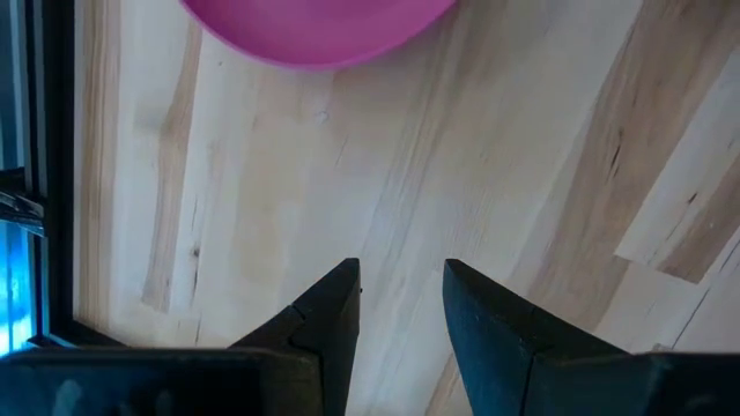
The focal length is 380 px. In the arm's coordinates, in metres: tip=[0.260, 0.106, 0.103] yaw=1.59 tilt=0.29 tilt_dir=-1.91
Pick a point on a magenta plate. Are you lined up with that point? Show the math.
Magenta plate: pixel (312, 28)
Spot straight below the gripper: (445, 197)
Gap right in the image ~ -0.071 m
Gap up in the image ~ 0.091 m
Image right, in the arm's axes = (cos(yaw), sin(yaw)) = (cos(1.59), sin(1.59)) = (-0.019, 1.000)
Image up, in the arm's axes = (-sin(yaw), cos(yaw)) = (-1.000, -0.019)
Move = gap right * image right + gap up * image up = -0.071 * (-0.019, 1.000) + 0.091 * (-1.000, -0.019) = (-0.090, -0.073) m
New position = tip + move = (0.260, 0.106) + (-0.090, -0.073) = (0.170, 0.033) m
Length of the move = sqrt((-0.090)**2 + (-0.073)**2) = 0.116 m
Lined up (within 0.02 m)? 0.116 >= 0.02, so no
